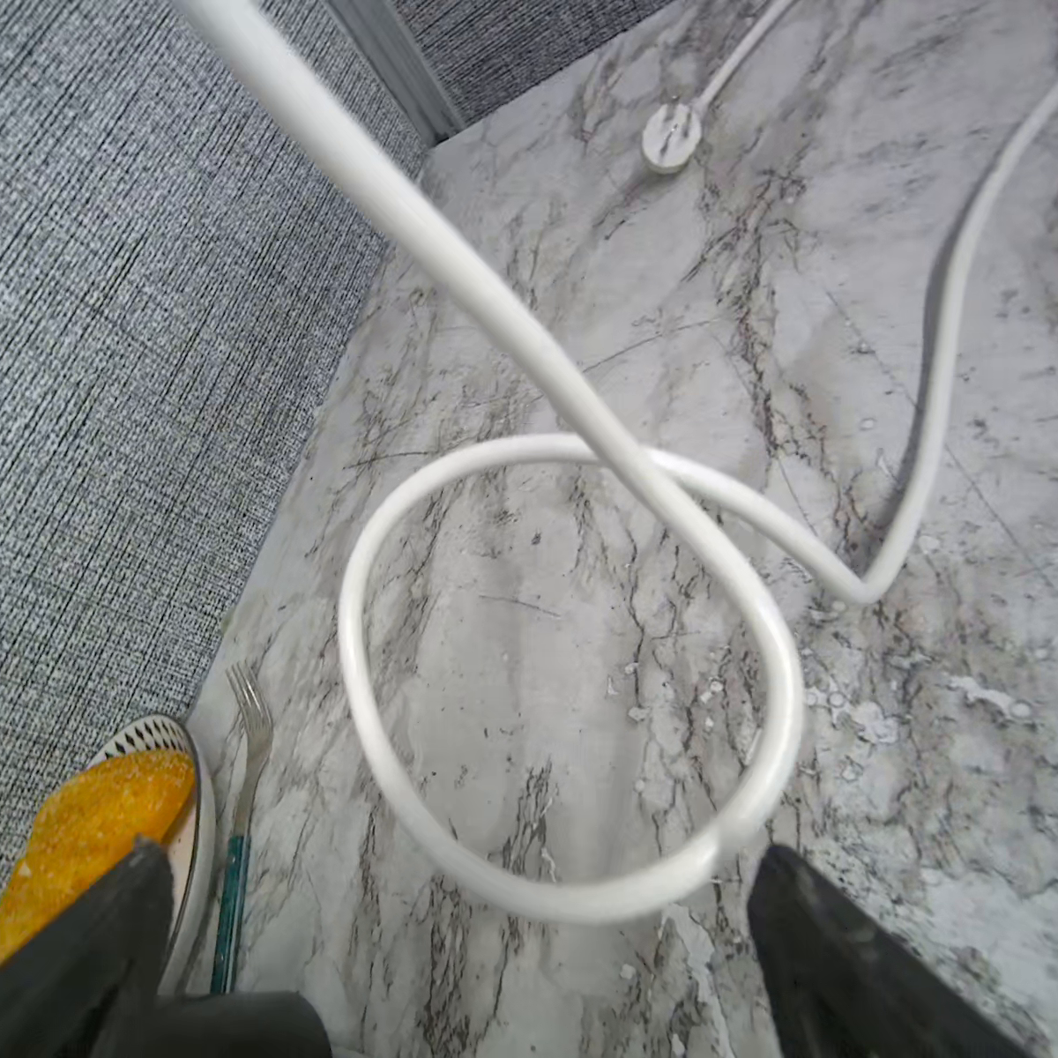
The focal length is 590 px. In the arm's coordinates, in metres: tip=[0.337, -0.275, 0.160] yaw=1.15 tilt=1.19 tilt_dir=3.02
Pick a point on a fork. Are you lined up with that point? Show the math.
Fork: pixel (260, 729)
Spot straight below the gripper: (723, 933)
Offset right in the picture ≈ -0.265 m
Offset up in the picture ≈ 0.117 m
Picture right, in the arm's axes = (cos(yaw), sin(yaw)) = (cos(1.15), sin(1.15)) = (0.408, 0.913)
Picture up, in the arm's axes = (-sin(yaw), cos(yaw)) = (-0.913, 0.408)
Move = offset right × picture right + offset up × picture up = -0.265 × (0.408, 0.913) + 0.117 × (-0.913, 0.408) = (-0.215, -0.194) m
Target = tip + move = (0.337, -0.275) + (-0.215, -0.194) = (0.122, -0.469) m
Length of the move = √((-0.215)² + (-0.194)²) = 0.290 m
Lined up (within 0.02 m)? 0.290 ≥ 0.02, so no
